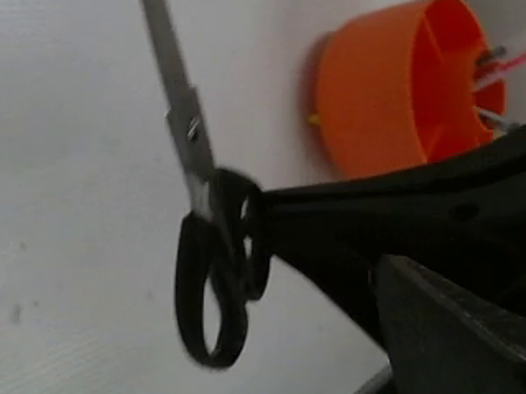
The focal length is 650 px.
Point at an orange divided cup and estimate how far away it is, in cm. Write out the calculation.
Position in the image: (395, 99)
Opposite edges: (315, 108), (475, 68)
Span in pixels = sqrt((475 - 315)^2 + (108 - 68)^2) = 165 px
Real span: about 11.4 cm
Depth = focal length * real span / span in pixels = 650 * 11.4 / 165 = 44.9 cm
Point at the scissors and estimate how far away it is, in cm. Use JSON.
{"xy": [224, 255], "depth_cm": 19.9}
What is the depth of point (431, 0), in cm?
45.5
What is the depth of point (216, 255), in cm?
19.7
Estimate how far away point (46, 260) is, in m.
0.344
